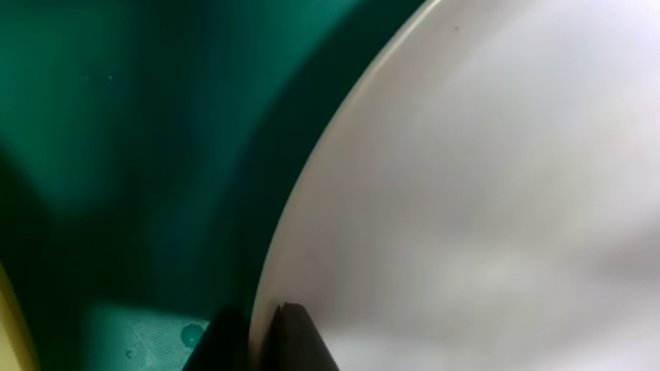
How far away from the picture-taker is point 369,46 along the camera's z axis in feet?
0.304

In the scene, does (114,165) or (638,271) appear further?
(638,271)

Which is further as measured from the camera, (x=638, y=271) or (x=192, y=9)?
(x=638, y=271)

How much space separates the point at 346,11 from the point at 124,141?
0.143 ft

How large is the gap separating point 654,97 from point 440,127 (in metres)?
0.038

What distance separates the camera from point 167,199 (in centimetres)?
9.5

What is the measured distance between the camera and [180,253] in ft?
0.323

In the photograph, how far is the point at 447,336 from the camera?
11.1 cm

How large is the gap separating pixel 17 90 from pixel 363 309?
73 millimetres

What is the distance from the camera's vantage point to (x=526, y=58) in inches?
3.80

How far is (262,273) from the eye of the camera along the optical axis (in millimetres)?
98

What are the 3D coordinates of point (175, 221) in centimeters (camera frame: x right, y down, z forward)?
(-2.8, 0.6, 9.6)

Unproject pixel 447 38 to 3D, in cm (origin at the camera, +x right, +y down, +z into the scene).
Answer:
(1.9, -2.4, 9.2)

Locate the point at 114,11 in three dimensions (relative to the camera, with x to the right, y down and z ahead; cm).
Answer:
(-3.5, -2.8, 8.4)

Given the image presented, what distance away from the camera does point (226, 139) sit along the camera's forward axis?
0.307 ft

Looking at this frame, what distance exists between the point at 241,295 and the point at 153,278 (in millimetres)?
16

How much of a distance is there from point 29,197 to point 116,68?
0.091 ft

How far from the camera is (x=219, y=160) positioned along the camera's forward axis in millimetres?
94

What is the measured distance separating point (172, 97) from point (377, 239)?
4.4 cm

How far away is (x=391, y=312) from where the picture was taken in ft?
0.354
